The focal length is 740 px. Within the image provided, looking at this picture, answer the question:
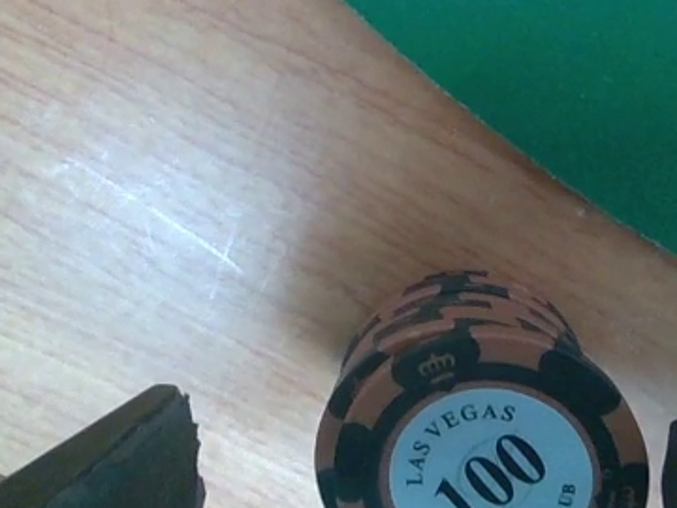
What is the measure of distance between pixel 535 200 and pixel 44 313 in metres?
0.085

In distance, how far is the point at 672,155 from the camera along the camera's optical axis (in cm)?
10.6

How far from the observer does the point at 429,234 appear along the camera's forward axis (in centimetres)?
11.8

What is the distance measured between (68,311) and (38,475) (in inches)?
2.55

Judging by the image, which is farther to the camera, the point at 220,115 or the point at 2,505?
the point at 220,115

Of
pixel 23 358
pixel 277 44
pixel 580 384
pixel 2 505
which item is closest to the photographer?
pixel 2 505

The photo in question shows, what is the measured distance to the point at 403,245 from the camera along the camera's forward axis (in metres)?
0.119

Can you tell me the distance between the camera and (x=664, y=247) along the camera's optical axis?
110 millimetres

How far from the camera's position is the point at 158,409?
3.41 inches

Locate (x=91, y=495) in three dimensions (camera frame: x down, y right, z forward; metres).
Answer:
(0.022, -0.022, 0.072)

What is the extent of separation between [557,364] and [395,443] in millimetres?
23

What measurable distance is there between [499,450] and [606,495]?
0.048 ft

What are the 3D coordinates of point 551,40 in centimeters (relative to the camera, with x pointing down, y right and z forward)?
(-3.2, 3.2, 10.4)

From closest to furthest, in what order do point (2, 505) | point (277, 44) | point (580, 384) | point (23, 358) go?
point (2, 505)
point (580, 384)
point (277, 44)
point (23, 358)

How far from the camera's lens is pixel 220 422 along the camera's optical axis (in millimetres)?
134

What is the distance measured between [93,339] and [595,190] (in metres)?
0.088

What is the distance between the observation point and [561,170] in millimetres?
109

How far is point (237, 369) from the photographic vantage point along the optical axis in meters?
0.130

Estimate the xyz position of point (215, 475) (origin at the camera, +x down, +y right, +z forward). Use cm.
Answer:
(3.8, -2.1, 13.7)

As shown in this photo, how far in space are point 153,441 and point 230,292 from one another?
0.147 ft

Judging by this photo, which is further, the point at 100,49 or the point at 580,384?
the point at 100,49

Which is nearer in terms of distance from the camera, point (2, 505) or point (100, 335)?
point (2, 505)

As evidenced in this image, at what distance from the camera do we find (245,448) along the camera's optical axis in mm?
135
